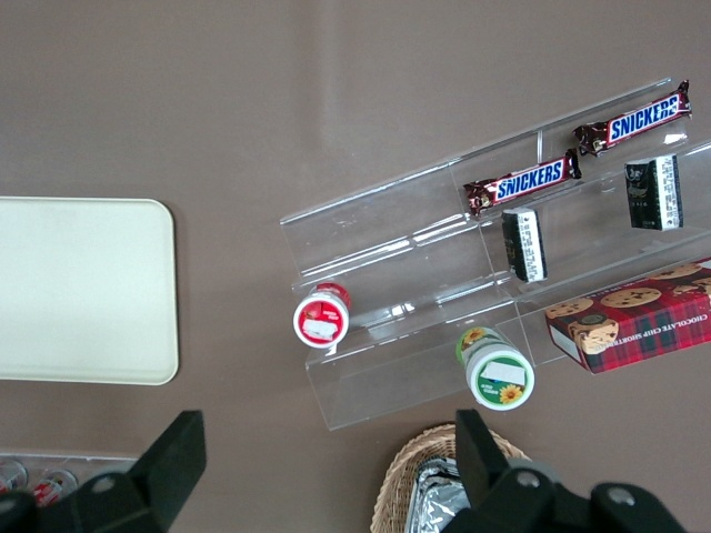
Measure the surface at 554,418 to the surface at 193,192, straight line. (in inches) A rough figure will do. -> 22
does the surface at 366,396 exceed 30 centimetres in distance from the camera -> Yes
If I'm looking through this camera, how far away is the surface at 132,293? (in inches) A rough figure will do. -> 24
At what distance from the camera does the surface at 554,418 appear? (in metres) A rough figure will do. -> 0.59
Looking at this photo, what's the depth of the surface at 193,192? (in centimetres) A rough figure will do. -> 58
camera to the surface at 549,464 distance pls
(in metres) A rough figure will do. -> 0.60
